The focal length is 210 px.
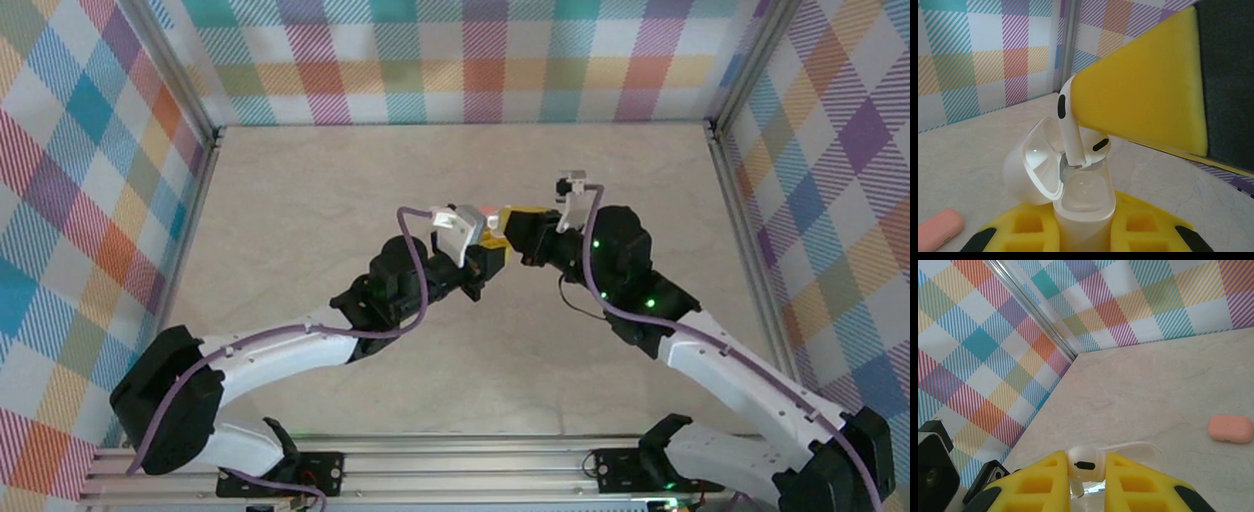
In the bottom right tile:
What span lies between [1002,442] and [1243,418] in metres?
0.701

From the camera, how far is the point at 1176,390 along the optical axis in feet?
1.518

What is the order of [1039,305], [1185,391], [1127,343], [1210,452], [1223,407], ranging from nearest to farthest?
[1210,452] < [1223,407] < [1185,391] < [1127,343] < [1039,305]

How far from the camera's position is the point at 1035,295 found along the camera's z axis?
2.519 ft

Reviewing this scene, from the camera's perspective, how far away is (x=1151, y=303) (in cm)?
55.9

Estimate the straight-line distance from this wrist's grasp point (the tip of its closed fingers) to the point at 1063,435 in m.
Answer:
0.516

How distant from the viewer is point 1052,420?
68.2 cm

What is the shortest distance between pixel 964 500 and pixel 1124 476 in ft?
0.402

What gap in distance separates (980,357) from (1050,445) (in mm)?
379

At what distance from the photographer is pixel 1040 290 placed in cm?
73.9

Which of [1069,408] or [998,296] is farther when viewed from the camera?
[998,296]

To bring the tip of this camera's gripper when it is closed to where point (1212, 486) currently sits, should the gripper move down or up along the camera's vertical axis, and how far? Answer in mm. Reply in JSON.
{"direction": "down", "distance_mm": 116}

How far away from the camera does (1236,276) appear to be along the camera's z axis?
1.372ft

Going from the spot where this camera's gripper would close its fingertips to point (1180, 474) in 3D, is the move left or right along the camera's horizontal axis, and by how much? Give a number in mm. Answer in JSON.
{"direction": "right", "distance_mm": 162}

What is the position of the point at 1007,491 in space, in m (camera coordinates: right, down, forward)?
(-0.023, 0.031, 0.061)

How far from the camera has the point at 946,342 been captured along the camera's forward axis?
622 mm

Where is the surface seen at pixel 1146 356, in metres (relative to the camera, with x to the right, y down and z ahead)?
(0.187, -0.090, 0.610)

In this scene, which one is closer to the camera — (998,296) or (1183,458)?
(1183,458)

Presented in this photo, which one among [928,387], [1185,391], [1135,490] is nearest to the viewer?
[1135,490]

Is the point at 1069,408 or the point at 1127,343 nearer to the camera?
the point at 1069,408

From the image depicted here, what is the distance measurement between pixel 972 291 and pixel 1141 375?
0.604 meters

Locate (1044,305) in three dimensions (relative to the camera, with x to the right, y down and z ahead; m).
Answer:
(-0.151, -0.313, 0.791)

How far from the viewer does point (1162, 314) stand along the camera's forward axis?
0.565 m

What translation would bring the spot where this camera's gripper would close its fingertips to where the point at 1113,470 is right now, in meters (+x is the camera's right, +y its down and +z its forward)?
(0.009, -0.005, -0.020)

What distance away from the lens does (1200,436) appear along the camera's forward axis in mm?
366

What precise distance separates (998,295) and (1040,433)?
508 mm

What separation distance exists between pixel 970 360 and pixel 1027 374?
206 mm
